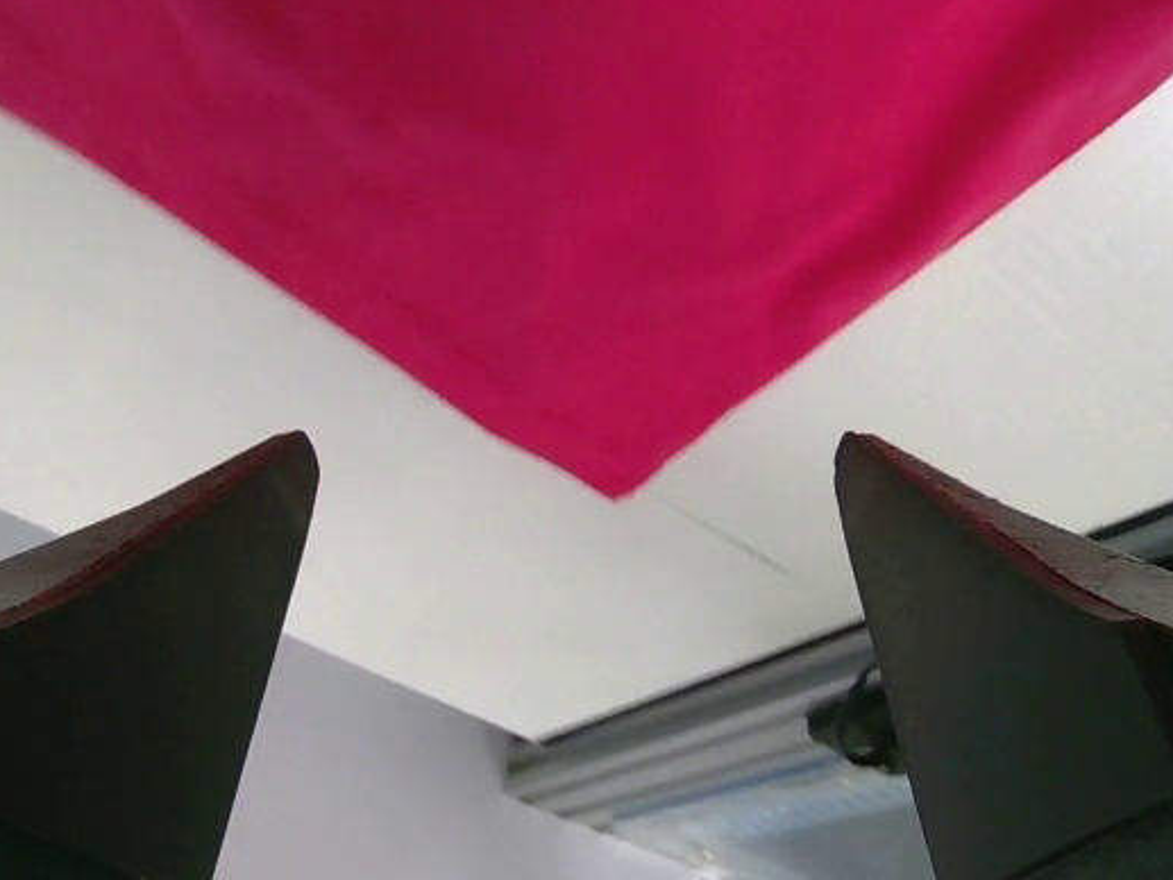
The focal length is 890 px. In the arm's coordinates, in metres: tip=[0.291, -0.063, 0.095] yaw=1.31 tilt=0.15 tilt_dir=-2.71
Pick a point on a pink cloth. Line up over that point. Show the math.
Pink cloth: pixel (588, 91)
Spot straight below the gripper: (612, 168)
Gap right in the picture ~ -0.005 m
Gap up in the picture ~ 0.020 m
Picture right, in the arm's axes = (cos(yaw), sin(yaw)) = (cos(1.31), sin(1.31)) = (0.258, 0.966)
Picture up, in the arm's axes = (-sin(yaw), cos(yaw)) = (-0.966, 0.258)
Move = gap right * picture right + gap up * picture up = -0.005 * (0.258, 0.966) + 0.020 * (-0.966, 0.258) = (-0.021, 0.000) m
New position = tip + move = (0.291, -0.063) + (-0.021, 0.000) = (0.270, -0.063) m
Distance to move = sqrt((-0.021)**2 + 0.000**2) = 0.021 m
Already lined up (within 0.02 m)? 0.021 >= 0.02, so no
